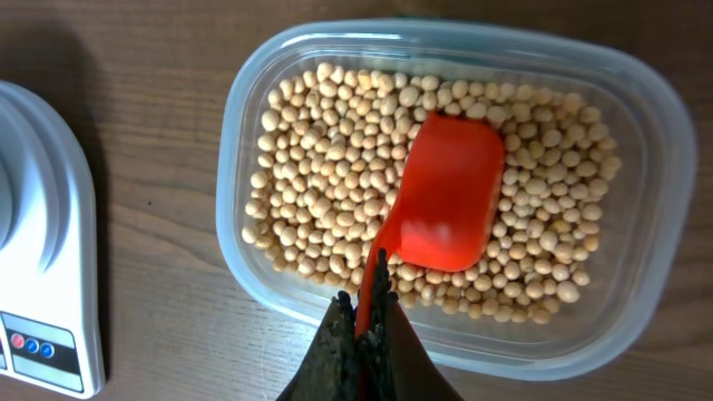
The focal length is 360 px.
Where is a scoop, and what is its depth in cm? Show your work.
Pixel: (435, 232)
Edges: (395, 203), (485, 240)
Size in the image = sqrt((485 - 395)^2 + (240 - 203)^2) = 97 px
Physical size ≈ 3.7 cm
Depth = focal length * physical size / size in the image = 360 * 3.7 / 97 = 13.7 cm
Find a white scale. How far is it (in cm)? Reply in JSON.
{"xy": [50, 350], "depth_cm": 25.8}
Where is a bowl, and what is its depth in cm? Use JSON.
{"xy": [526, 351], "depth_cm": 13.1}
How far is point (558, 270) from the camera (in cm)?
14.1
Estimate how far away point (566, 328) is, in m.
0.132
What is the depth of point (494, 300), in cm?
14.8
